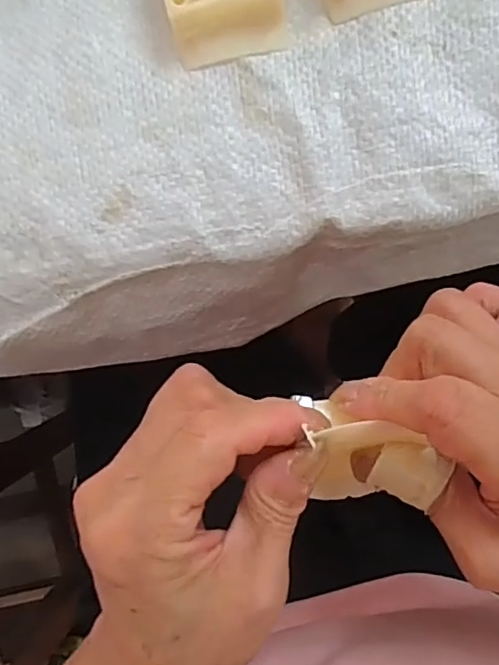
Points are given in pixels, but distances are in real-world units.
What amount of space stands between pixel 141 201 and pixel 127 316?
56 millimetres

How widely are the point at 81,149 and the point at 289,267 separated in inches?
3.95

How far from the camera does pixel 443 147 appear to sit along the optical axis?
0.24 meters

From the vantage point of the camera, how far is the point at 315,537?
0.35 meters

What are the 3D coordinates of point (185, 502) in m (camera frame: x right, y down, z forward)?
(-0.017, 0.048, 0.158)

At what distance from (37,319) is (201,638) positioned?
0.521 feet

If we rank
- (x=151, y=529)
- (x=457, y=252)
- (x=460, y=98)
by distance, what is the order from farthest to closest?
(x=457, y=252), (x=460, y=98), (x=151, y=529)

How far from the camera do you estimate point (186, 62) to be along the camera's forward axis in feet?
0.81

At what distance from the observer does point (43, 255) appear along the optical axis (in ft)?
0.83

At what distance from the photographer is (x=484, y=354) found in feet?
0.58

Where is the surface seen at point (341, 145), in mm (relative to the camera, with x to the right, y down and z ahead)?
(39, -76, 242)

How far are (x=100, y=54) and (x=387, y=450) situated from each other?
0.20 metres

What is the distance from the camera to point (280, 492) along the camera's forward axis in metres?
0.17

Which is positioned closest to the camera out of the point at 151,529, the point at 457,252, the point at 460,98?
the point at 151,529

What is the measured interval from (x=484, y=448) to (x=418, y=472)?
0.04 m

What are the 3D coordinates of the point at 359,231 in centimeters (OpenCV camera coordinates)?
(4.8, -4.2, 24.4)

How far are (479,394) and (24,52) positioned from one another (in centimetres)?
22.9

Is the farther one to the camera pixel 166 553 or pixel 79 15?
pixel 79 15

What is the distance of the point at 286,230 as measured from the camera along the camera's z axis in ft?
0.81

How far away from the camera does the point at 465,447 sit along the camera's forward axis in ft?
0.50

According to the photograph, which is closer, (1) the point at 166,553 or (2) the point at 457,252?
(1) the point at 166,553

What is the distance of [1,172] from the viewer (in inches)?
10.06

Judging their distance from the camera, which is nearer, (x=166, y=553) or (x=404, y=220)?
(x=166, y=553)
